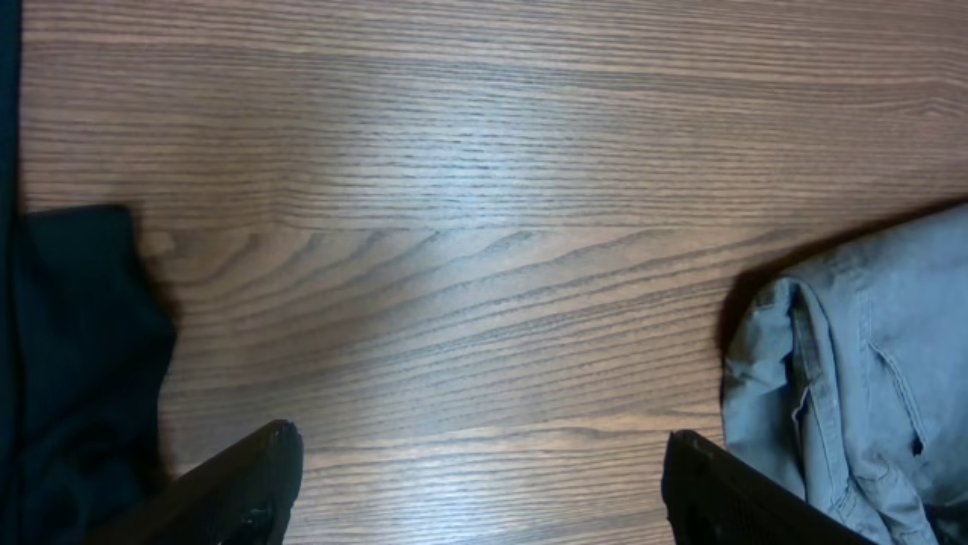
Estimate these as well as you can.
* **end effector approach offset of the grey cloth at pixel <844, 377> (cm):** 17
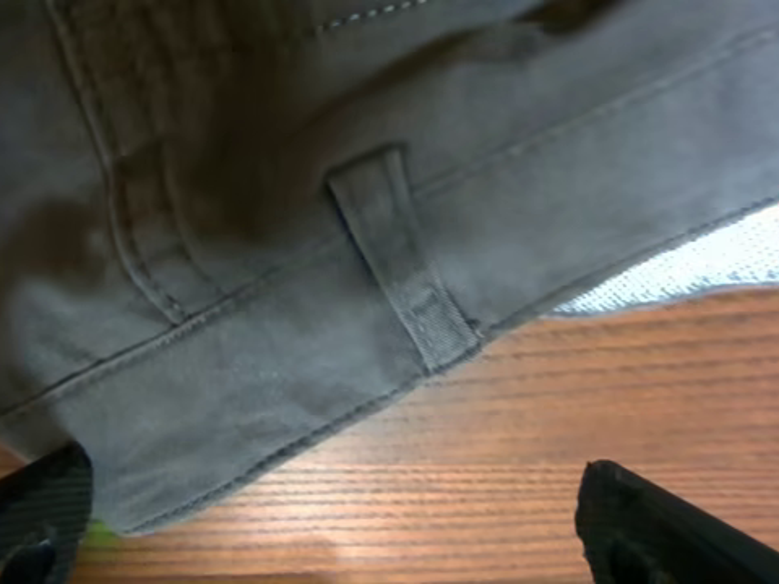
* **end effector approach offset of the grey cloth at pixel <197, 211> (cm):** 3
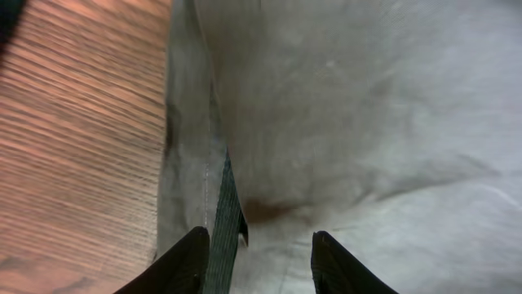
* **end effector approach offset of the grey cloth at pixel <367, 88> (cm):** 4
